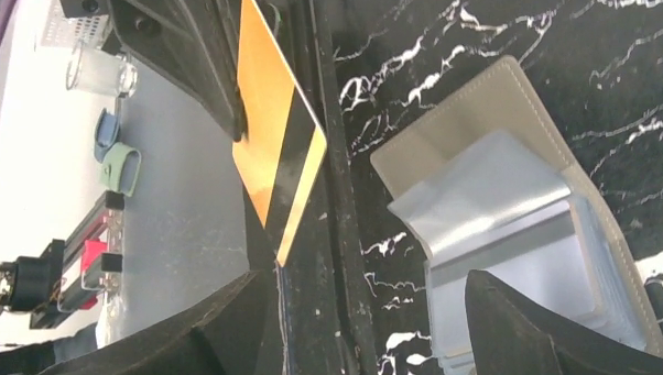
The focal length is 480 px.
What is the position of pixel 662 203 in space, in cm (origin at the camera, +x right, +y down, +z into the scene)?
(14.6, 0.7, 19.8)

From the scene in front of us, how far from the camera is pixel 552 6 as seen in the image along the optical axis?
263mm

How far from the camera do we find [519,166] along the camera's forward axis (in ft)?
0.736

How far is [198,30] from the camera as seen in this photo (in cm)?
16.3

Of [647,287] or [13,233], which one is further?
[13,233]

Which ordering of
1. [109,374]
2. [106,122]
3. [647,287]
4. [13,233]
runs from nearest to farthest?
[109,374], [647,287], [106,122], [13,233]

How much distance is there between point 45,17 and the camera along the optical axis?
3.207 feet

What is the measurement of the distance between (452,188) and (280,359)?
231 millimetres

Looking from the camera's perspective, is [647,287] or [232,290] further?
[647,287]

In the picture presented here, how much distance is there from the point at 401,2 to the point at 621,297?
265mm

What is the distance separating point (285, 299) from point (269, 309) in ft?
0.076

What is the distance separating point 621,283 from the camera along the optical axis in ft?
0.651

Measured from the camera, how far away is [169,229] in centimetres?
64.4

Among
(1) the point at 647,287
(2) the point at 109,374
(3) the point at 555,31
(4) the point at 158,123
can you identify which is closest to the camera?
(2) the point at 109,374

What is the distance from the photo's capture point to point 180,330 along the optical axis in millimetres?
96

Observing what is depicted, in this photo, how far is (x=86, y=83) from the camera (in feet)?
2.826

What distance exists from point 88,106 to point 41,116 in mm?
1153

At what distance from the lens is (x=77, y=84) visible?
2.767ft

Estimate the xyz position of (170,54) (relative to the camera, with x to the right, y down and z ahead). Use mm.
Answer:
(-63, -52, 198)

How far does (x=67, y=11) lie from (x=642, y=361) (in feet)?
0.738

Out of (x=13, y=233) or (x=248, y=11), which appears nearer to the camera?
(x=248, y=11)

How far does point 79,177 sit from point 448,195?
97.9cm

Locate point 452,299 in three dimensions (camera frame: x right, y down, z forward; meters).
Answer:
(0.064, 0.059, 0.244)
